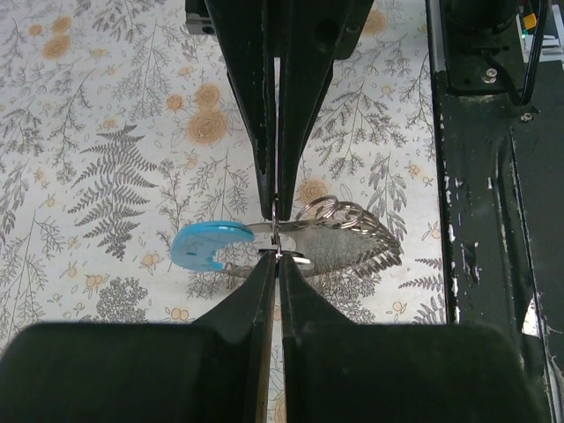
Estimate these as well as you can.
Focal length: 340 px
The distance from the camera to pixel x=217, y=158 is 0.357 m.
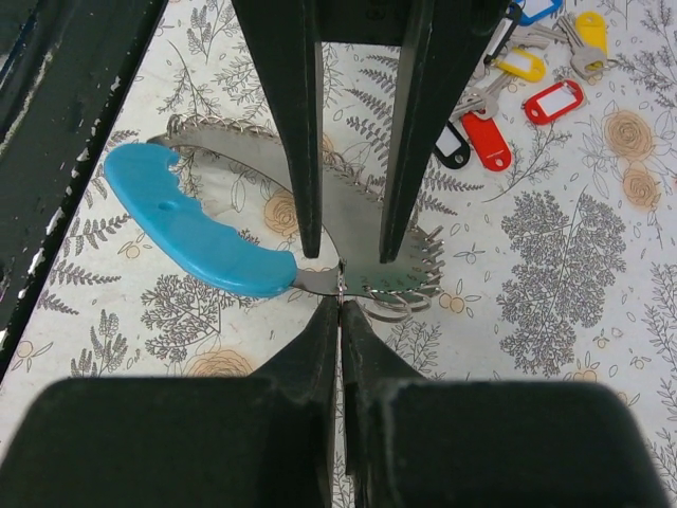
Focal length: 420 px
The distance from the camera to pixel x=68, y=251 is 0.229 m.
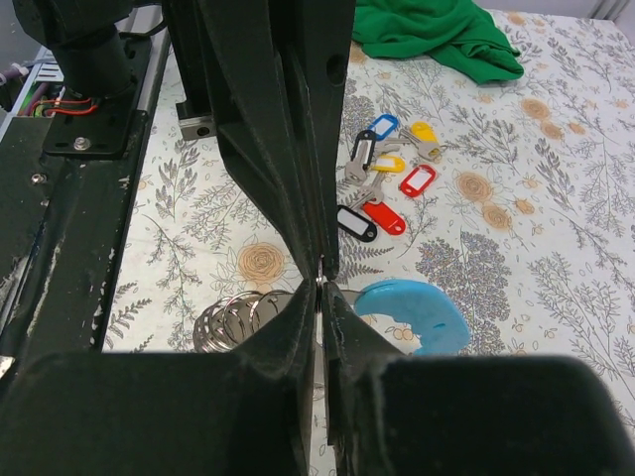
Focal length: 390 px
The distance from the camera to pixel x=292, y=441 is 0.063 m.
